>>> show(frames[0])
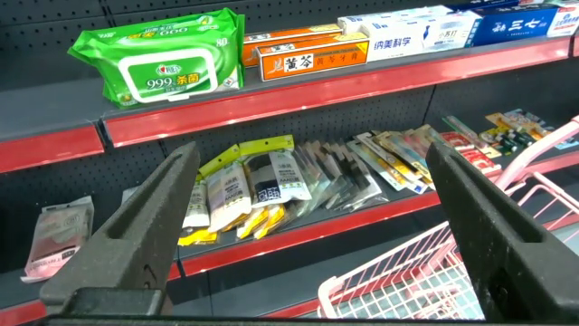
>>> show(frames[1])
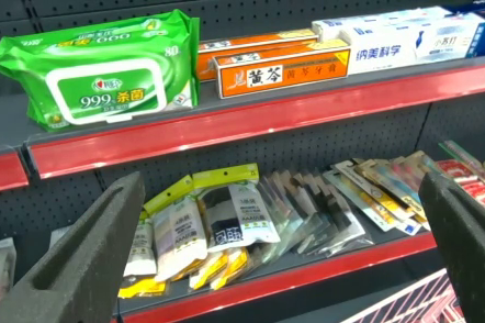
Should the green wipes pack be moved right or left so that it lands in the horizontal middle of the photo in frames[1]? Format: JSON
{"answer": "right"}

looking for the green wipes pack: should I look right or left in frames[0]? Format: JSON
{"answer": "left"}

